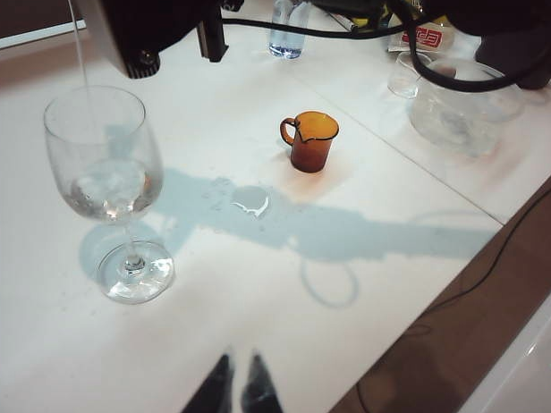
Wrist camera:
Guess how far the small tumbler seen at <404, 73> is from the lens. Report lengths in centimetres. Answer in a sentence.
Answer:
From the lens, the small tumbler seen at <404, 73> is about 74.1 cm away.
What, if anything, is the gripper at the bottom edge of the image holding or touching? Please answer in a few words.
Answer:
Nothing at all
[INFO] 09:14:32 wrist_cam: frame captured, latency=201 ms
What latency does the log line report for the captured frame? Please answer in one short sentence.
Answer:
The reported latency is 201 ms.
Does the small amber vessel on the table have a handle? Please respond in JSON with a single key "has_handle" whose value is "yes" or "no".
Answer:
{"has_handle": "yes"}
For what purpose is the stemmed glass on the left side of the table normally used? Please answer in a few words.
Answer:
Drinking wine
